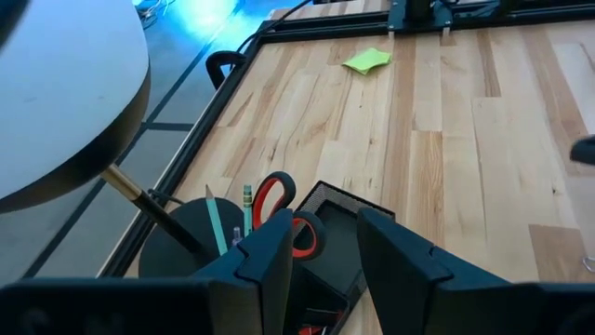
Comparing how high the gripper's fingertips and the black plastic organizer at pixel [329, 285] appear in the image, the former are higher.
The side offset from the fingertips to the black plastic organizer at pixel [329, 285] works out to 2.2cm right.
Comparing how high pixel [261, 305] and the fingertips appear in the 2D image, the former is lower.
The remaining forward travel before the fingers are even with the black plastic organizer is 17.1cm.
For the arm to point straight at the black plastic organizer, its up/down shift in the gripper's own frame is 17.5cm down.
